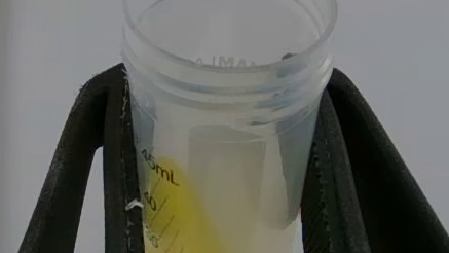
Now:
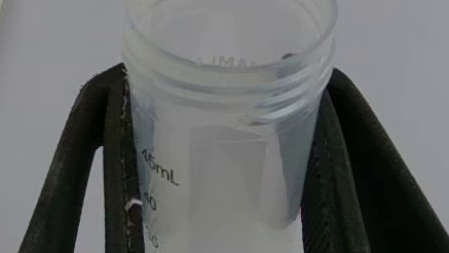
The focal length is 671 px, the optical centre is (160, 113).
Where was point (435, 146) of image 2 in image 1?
[434, 78]
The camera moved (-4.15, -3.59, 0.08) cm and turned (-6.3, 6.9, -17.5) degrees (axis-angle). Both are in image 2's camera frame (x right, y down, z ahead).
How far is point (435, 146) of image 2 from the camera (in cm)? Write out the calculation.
Same point in image 1: (434, 78)
Lens distortion: small
With the camera's turn undone = (434, 78) rotated by (6.3, -6.9, 17.5) degrees = (355, 77)
Parallax in x = 355 − 435 = -80 px
Pixels from centre = 355 − 160 = 195 px
Depth = (focal length × move right − pixels from centre × move ahead) / parallax = (671 × (-4.15) − 195 × 0.08) / (-80) = (-2784.65 − 15.6) / (-80) = -2800.25 / (-80) = 35.0 cm
